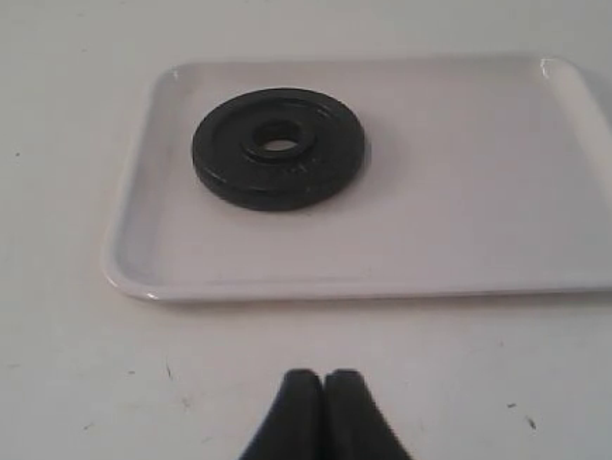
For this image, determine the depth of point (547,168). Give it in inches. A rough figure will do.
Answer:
14 inches or so.
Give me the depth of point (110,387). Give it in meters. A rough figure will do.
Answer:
Its depth is about 0.27 meters.
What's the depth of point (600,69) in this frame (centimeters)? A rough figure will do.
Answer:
About 44 centimeters.
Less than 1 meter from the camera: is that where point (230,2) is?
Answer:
yes
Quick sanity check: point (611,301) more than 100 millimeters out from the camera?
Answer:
yes
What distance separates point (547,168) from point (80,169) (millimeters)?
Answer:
Estimated: 245 millimeters.
